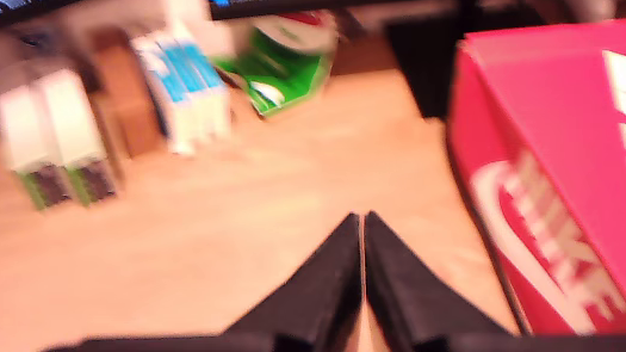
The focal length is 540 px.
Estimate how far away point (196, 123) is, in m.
0.487
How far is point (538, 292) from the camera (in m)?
0.343
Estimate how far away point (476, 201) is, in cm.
42.9
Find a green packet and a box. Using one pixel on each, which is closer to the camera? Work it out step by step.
Green packet: at (283, 67), depth ≈ 58.4 cm
Box: at (582, 124), depth ≈ 35.0 cm
Depths: 35.0 < 58.4
Closer to the camera: box
